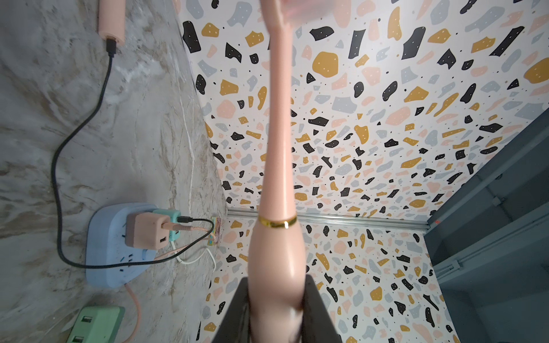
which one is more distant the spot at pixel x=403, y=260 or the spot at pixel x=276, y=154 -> The spot at pixel x=403, y=260
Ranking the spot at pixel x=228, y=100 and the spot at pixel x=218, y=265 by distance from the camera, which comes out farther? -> The spot at pixel x=218, y=265
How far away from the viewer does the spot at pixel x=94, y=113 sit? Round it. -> 9 in
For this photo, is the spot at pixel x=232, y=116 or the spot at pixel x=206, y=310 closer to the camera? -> The spot at pixel x=232, y=116
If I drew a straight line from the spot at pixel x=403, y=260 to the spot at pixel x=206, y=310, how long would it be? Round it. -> 34 in
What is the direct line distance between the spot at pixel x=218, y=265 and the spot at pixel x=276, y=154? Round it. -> 33 in
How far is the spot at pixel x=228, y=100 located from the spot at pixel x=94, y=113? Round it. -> 14 in
